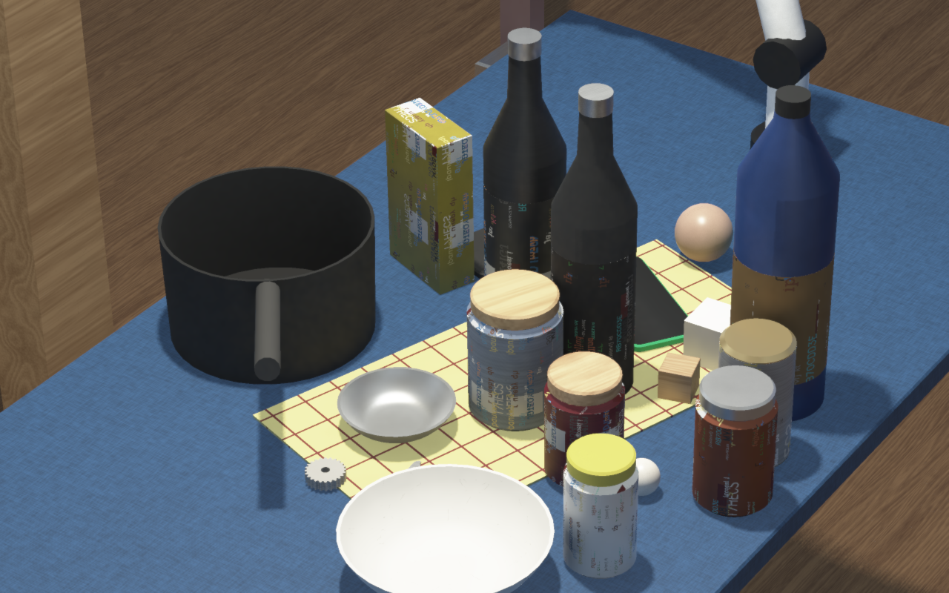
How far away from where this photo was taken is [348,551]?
87.59 inches

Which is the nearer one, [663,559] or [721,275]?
[663,559]

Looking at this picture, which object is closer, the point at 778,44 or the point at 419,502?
the point at 419,502

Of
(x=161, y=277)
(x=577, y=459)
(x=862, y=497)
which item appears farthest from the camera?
(x=161, y=277)

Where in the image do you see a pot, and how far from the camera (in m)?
(264, 244), 2.631 m

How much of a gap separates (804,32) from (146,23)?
250.3 cm

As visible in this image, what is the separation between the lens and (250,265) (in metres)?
2.640

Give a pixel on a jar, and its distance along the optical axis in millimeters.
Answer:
[735,441], 2267 millimeters

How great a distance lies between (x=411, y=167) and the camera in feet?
8.434

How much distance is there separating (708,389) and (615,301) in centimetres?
16.1

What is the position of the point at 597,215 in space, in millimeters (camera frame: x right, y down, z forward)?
(107, -70, 2349)

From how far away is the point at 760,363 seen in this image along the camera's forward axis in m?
2.303

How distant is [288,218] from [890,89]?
237.3 centimetres

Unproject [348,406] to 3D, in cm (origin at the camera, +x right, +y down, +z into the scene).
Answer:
(-11.2, 9.8, 242.9)

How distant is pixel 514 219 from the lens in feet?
8.091

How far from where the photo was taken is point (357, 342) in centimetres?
251.9

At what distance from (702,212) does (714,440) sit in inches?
15.69

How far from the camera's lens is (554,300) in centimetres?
237.1

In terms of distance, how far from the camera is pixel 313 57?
4.911 metres
